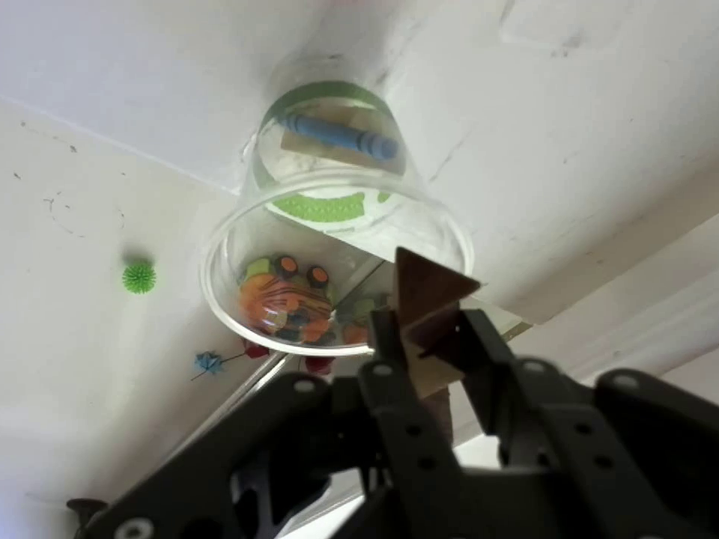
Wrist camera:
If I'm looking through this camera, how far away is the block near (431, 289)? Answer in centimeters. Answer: About 16.4cm
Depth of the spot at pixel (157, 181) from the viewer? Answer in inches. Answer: About 22.2in
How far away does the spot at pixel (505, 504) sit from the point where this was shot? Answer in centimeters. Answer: About 8.9cm
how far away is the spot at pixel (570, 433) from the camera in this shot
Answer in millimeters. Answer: About 98mm
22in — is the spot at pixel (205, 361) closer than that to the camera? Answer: No
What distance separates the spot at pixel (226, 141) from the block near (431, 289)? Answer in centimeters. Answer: About 16.0cm
